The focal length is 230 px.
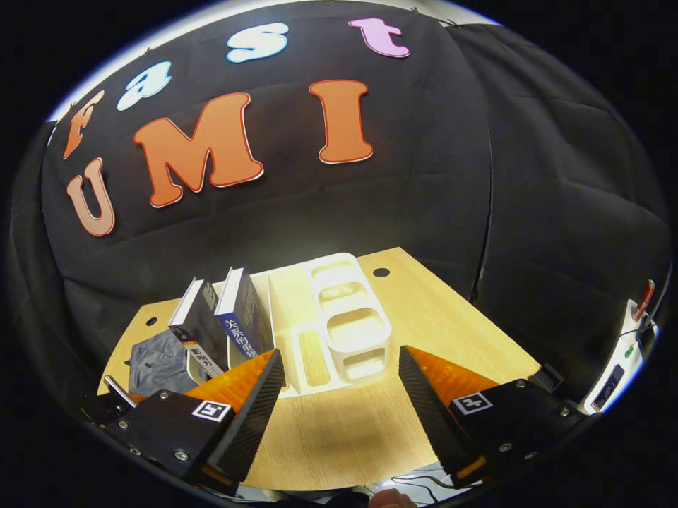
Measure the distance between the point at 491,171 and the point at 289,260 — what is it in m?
0.90

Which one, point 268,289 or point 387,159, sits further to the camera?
point 387,159

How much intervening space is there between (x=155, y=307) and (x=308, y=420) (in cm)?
79.5

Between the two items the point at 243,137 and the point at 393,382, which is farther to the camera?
the point at 243,137

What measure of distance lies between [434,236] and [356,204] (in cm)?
37.7

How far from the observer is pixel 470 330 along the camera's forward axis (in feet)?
1.40

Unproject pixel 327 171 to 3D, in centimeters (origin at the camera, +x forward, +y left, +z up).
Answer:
(62.3, 3.2, 27.3)

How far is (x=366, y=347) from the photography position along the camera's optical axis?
1.000 feet

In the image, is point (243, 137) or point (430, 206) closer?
point (243, 137)

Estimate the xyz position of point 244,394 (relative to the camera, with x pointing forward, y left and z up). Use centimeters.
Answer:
(8.3, 4.6, -7.8)

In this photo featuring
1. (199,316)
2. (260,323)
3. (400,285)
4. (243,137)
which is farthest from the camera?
(400,285)

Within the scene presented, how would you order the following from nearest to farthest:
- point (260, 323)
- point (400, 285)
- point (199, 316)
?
1. point (199, 316)
2. point (260, 323)
3. point (400, 285)

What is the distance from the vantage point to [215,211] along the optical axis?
1.950ft

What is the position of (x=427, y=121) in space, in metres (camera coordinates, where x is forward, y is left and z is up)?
(0.590, -0.299, 0.504)

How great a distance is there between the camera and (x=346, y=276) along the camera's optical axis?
1.410 feet

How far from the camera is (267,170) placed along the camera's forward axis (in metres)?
0.57

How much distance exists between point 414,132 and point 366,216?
36.8cm

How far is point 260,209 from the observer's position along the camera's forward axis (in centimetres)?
63.2

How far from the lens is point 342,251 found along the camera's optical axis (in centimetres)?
79.6

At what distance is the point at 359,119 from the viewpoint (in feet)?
1.81

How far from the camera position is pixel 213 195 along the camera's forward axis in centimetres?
56.4

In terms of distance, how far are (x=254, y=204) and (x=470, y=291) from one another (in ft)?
3.84

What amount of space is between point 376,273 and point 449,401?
0.66m
